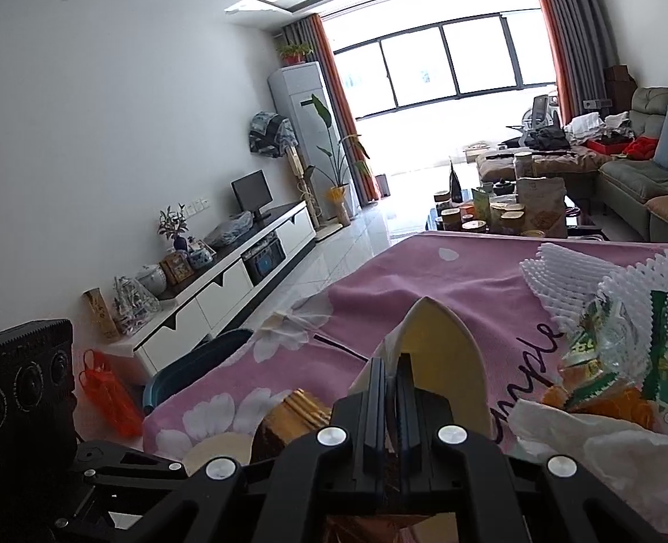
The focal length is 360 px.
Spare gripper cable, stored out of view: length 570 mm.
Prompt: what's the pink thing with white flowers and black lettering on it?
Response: a tablecloth

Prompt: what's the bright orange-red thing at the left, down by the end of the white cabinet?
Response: a plastic bag

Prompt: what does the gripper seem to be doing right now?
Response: It seems to be handling a cream-coloured, curved item over the table.

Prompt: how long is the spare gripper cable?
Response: 570 mm

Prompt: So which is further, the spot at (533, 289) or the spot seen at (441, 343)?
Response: The spot at (533, 289).

